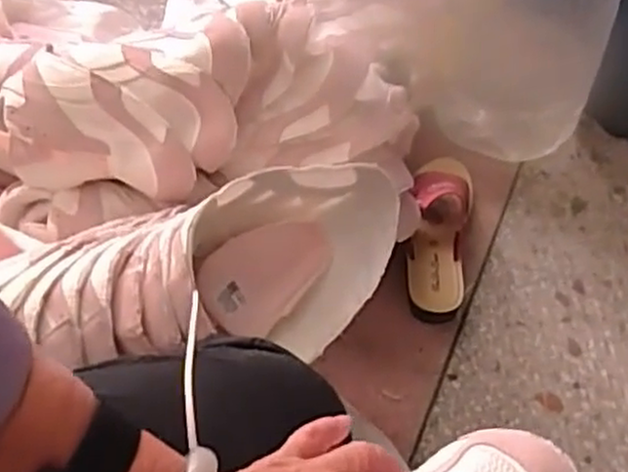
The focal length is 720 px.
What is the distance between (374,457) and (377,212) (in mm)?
304

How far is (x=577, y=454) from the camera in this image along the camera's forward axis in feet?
2.493

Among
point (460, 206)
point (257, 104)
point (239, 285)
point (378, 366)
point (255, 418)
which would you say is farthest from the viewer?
point (460, 206)

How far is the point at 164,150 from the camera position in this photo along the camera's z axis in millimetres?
705

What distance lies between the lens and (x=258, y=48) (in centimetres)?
73.2

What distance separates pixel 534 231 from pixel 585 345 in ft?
0.530

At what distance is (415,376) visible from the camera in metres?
0.812

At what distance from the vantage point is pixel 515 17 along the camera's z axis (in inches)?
34.65

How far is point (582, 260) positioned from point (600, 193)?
110 millimetres

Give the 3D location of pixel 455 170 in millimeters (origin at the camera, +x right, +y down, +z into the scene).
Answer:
(183, -85, 921)

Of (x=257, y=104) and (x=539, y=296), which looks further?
(x=539, y=296)

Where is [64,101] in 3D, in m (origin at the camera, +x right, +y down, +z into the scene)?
(-0.244, -0.132, 0.703)

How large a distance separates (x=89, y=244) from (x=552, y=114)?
589 millimetres

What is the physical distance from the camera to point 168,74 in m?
0.711

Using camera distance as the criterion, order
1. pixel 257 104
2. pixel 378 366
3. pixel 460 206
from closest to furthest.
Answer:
pixel 257 104
pixel 378 366
pixel 460 206

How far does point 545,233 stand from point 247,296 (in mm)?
456

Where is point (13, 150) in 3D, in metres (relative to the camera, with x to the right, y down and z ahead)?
(-0.302, -0.086, 0.726)

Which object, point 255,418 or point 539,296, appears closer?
point 255,418

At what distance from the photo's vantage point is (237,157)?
0.753m

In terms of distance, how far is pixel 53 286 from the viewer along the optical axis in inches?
22.46

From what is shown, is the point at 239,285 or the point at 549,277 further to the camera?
the point at 549,277

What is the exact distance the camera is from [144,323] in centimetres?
56.2

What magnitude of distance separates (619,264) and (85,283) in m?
0.633
